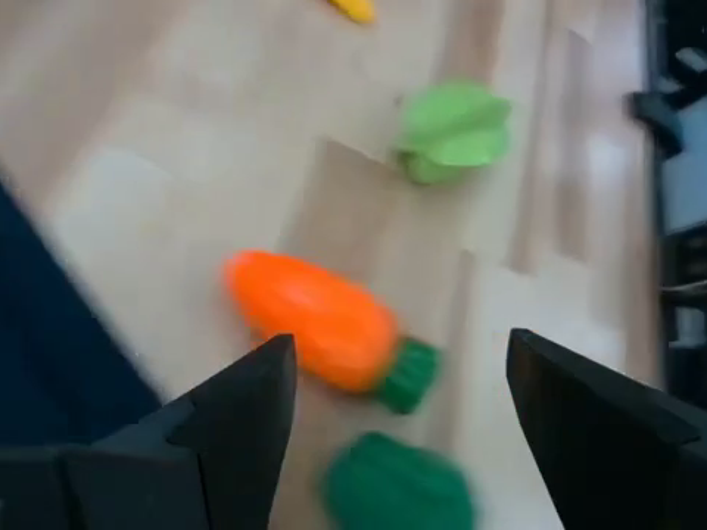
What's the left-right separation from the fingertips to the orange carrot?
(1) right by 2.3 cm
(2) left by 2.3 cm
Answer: 2
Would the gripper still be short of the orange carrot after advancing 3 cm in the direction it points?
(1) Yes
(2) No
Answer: 1
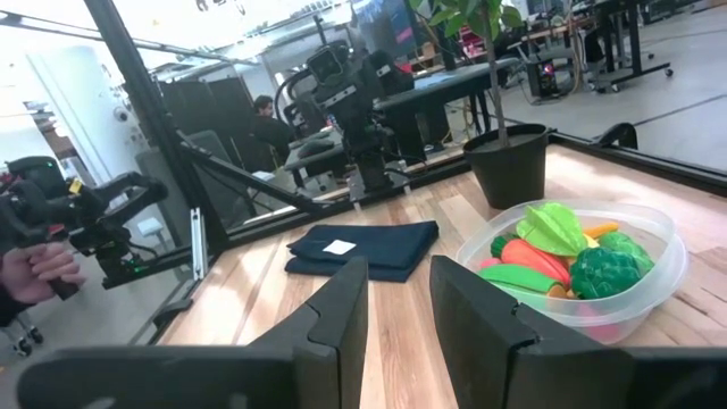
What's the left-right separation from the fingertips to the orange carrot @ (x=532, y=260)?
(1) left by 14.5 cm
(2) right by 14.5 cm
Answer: 2
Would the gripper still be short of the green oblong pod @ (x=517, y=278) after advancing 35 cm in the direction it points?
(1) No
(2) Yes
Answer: 1
